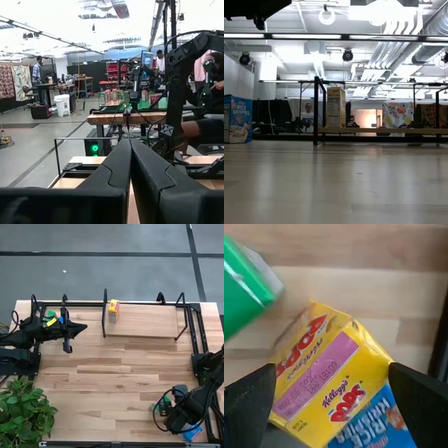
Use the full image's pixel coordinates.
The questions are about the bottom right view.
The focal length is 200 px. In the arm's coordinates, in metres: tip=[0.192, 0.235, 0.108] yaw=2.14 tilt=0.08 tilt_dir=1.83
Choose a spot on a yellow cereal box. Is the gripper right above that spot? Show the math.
Yellow cereal box: at (330, 373)
Where the gripper would land: (334, 371)
Gap right in the picture ≈ -0.002 m
Gap up in the picture ≈ 0.000 m
Picture right, in the arm's axes = (cos(yaw), sin(yaw)) = (cos(2.14), sin(2.14)) = (-0.539, 0.842)
Picture up, in the arm's axes = (-sin(yaw), cos(yaw)) = (-0.842, -0.539)
Move = gap right * picture right + gap up * picture up = -0.002 * (-0.539, 0.842) + 0.000 * (-0.842, -0.539) = (0.001, -0.002) m
Goal = tip + move = (0.192, 0.235) + (0.001, -0.002) = (0.193, 0.233) m
Distance to move = sqrt(0.001^2 + (-0.002)^2) = 0.002 m
Lined up (within 0.02 m)? 0.002 < 0.02, so yes
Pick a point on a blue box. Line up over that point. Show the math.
Blue box: at (371, 426)
Where the gripper would land: (334, 371)
Gap right in the picture ≈ 0.038 m
Gap up in the picture ≈ -0.069 m
Picture right, in the arm's axes = (cos(yaw), sin(yaw)) = (cos(2.14), sin(2.14)) = (-0.539, 0.842)
Picture up, in the arm's axes = (-sin(yaw), cos(yaw)) = (-0.842, -0.539)
Move = gap right * picture right + gap up * picture up = 0.038 * (-0.539, 0.842) + (-0.069) * (-0.842, -0.539) = (0.038, 0.069) m
Goal = tip + move = (0.192, 0.235) + (0.038, 0.069) = (0.230, 0.304) m
Distance to move = sqrt(0.038^2 + 0.069^2) = 0.079 m
Already lined up (within 0.02 m)? 0.079 >= 0.02, so no
